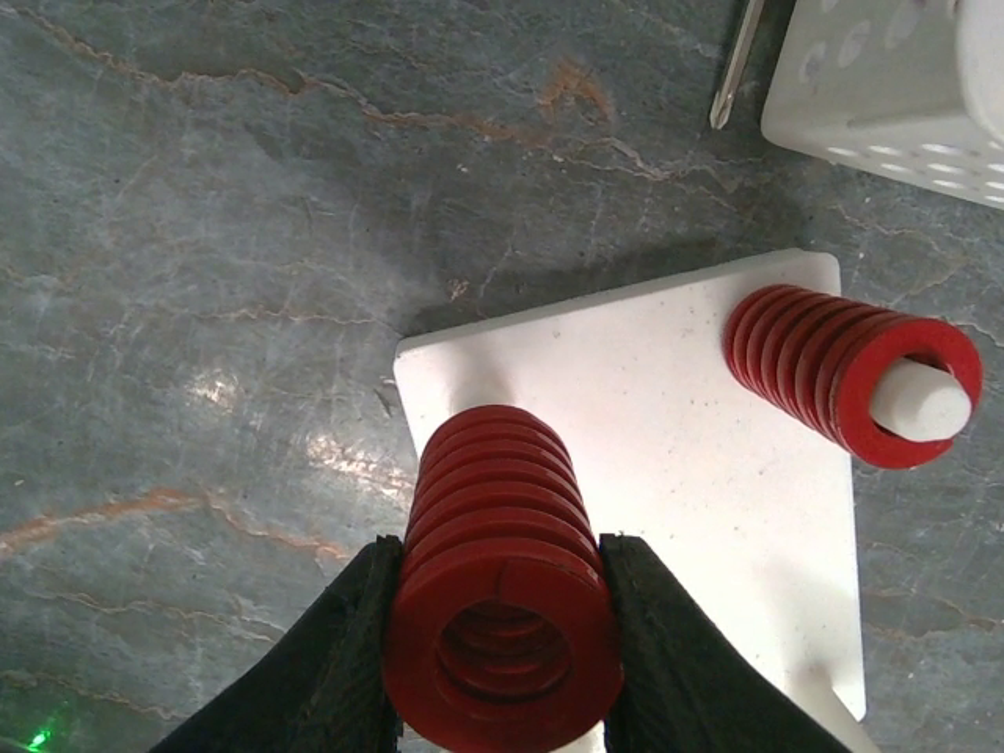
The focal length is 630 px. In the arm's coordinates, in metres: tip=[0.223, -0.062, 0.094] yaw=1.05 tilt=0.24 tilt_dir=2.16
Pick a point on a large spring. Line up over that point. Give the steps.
Large spring: at (499, 518)
Going straight down, the gripper lands at: (526, 618)
Error right in the picture ≈ -0.004 m
Error up in the picture ≈ 0.017 m
Picture right, in the arm's axes = (cos(yaw), sin(yaw)) = (cos(1.05), sin(1.05)) = (0.498, 0.867)
Picture up, in the arm's axes = (-sin(yaw), cos(yaw)) = (-0.867, 0.498)
Move = error right × picture right + error up × picture up = -0.004 × (0.498, 0.867) + 0.017 × (-0.867, 0.498) = (-0.017, 0.005) m
New position = tip + move = (0.223, -0.062) + (-0.017, 0.005) = (0.206, -0.057) m
Distance to move = √((-0.017)² + 0.005²) = 0.018 m
Lined up to begin with (within 0.02 m)? 0.018 < 0.02, so yes
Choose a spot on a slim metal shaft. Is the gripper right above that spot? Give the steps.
Slim metal shaft: at (734, 71)
Going straight down, the gripper lands at: (526, 618)
Error right in the picture ≈ 0.062 m
Error up in the picture ≈ 0.098 m
Picture right, in the arm's axes = (cos(yaw), sin(yaw)) = (cos(1.05), sin(1.05)) = (0.498, 0.867)
Picture up, in the arm's axes = (-sin(yaw), cos(yaw)) = (-0.867, 0.498)
Move = error right × picture right + error up × picture up = 0.062 × (0.498, 0.867) + 0.098 × (-0.867, 0.498) = (-0.054, 0.103) m
New position = tip + move = (0.223, -0.062) + (-0.054, 0.103) = (0.169, 0.041) m
Distance to move = √((-0.054)² + 0.103²) = 0.116 m
Lined up (within 0.02 m)? 0.116 ≥ 0.02, so no
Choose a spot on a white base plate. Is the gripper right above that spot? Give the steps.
White base plate: at (675, 471)
Going straight down, the gripper lands at: (526, 618)
Error right in the picture ≈ 0.050 m
Error up in the picture ≈ -0.007 m (measured in the arm's xy plane; from this camera angle, the point appears above the landing spot)
Picture right, in the arm's axes = (cos(yaw), sin(yaw)) = (cos(1.05), sin(1.05)) = (0.498, 0.867)
Picture up, in the arm's axes = (-sin(yaw), cos(yaw)) = (-0.867, 0.498)
Move = error right × picture right + error up × picture up = 0.050 × (0.498, 0.867) + (-0.007) × (-0.867, 0.498) = (0.031, 0.040) m
New position = tip + move = (0.223, -0.062) + (0.031, 0.040) = (0.254, -0.022) m
Distance to move = √(0.031² + 0.040²) = 0.051 m
Lined up (within 0.02 m)? 0.051 ≥ 0.02, so no
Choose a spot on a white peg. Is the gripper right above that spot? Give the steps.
White peg: at (923, 405)
Going straight down, the gripper lands at: (526, 618)
Error right in the picture ≈ 0.072 m
Error up in the picture ≈ 0.027 m
Picture right, in the arm's axes = (cos(yaw), sin(yaw)) = (cos(1.05), sin(1.05)) = (0.498, 0.867)
Picture up, in the arm's axes = (-sin(yaw), cos(yaw)) = (-0.867, 0.498)
Move = error right × picture right + error up × picture up = 0.072 × (0.498, 0.867) + 0.027 × (-0.867, 0.498) = (0.012, 0.076) m
New position = tip + move = (0.223, -0.062) + (0.012, 0.076) = (0.235, 0.014) m
Distance to move = √(0.012² + 0.076²) = 0.077 m
Lined up (within 0.02 m)? 0.077 ≥ 0.02, so no
